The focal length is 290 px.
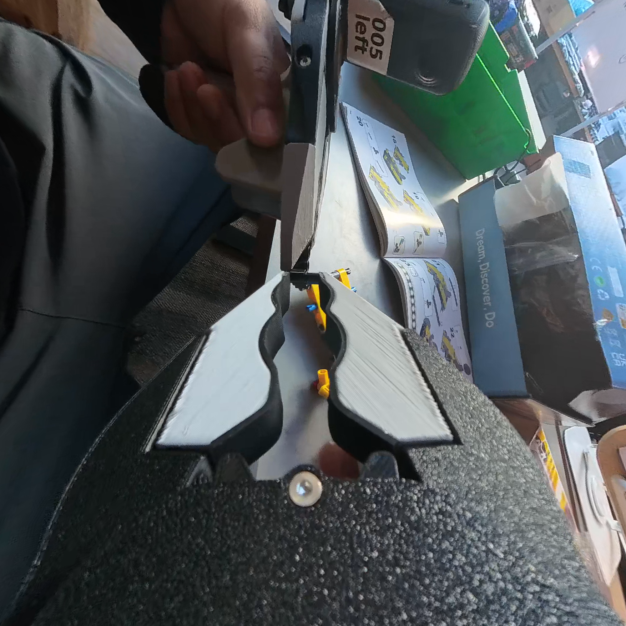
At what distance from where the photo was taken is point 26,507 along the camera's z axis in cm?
17.2

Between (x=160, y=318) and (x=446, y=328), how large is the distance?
71.8 cm

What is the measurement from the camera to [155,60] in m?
0.181

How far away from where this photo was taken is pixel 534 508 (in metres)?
0.055

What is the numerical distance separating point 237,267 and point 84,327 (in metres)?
0.767

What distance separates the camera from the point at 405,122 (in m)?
0.415

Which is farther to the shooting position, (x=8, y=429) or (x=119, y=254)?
(x=119, y=254)

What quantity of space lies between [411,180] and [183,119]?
295 mm

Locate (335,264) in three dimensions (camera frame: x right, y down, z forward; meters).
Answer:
(0.020, -0.043, 0.254)

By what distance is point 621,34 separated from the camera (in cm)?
199.9

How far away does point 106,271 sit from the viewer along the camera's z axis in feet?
0.742

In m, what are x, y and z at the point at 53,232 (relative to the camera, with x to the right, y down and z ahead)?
(-0.186, -0.058, 0.201)

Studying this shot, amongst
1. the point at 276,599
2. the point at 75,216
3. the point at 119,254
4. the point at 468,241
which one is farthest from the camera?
the point at 468,241

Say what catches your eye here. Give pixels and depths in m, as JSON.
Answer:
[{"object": "green bin", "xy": [458, 111], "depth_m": 0.405}, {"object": "dark blue box", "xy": [488, 296], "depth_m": 0.374}, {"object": "open booklet", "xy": [403, 222], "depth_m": 0.313}, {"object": "black connector", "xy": [301, 277], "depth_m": 0.155}]

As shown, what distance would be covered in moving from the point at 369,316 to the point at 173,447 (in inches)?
2.82

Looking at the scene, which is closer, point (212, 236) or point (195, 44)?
point (195, 44)

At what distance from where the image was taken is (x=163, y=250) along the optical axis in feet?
0.894

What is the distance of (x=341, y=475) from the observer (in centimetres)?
20.8
